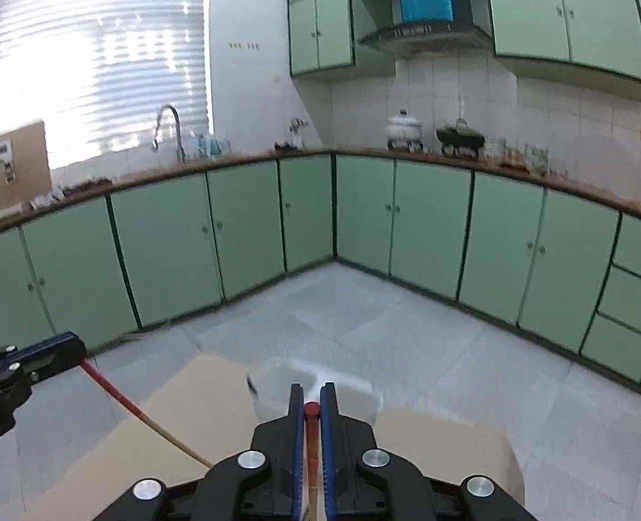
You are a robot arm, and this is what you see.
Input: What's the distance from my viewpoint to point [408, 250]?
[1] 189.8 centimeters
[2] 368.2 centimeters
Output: [1] 189.8 centimeters
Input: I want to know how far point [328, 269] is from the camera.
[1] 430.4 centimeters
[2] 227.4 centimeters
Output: [2] 227.4 centimeters
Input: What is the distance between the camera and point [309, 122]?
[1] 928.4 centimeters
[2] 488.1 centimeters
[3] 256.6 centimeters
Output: [3] 256.6 centimeters
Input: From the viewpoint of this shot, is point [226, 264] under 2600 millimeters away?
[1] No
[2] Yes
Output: [2] Yes
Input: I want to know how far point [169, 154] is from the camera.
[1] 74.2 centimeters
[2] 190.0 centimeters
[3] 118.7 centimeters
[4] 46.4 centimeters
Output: [2] 190.0 centimeters
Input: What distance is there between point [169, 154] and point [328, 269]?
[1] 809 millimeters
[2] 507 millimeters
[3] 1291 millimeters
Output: [3] 1291 millimeters
